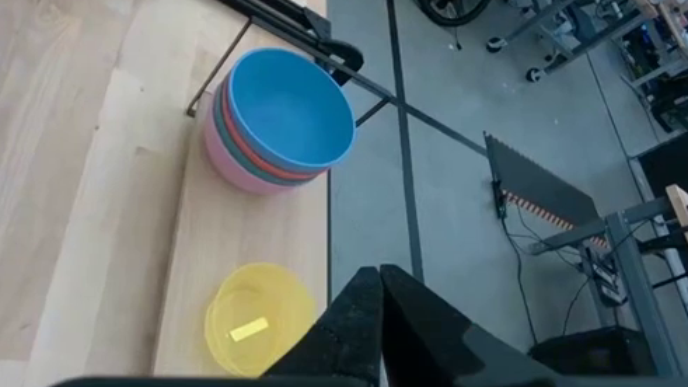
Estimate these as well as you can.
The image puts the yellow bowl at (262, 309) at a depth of 49.7 centimetres.
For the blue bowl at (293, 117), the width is 14.8 centimetres.
